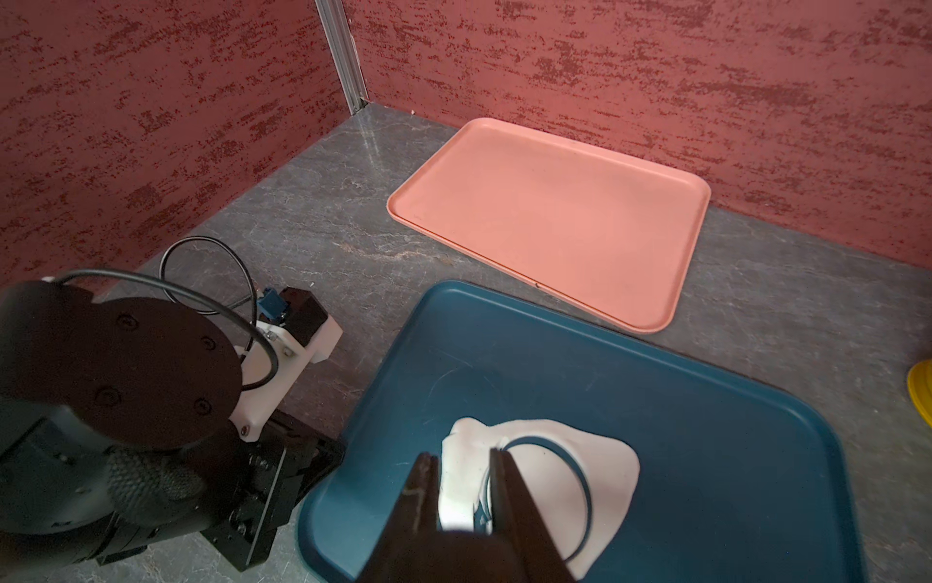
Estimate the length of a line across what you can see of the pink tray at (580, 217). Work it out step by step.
Real size ≈ 38.4 cm
Edge pixels: (413, 174), (689, 261)
Size in pixels = √((689 - 413)² + (261 - 174)²) = 289 px
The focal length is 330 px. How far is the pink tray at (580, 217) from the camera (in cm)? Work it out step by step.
Depth = focal length × real size / size in pixels = 330 × 38.4 / 289 = 43.8 cm
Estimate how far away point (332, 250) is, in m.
0.441
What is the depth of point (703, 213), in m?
0.406
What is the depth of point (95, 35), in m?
0.388
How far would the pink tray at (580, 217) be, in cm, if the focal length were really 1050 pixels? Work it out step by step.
Depth = focal length × real size / size in pixels = 1050 × 38.4 / 289 = 139.5 cm
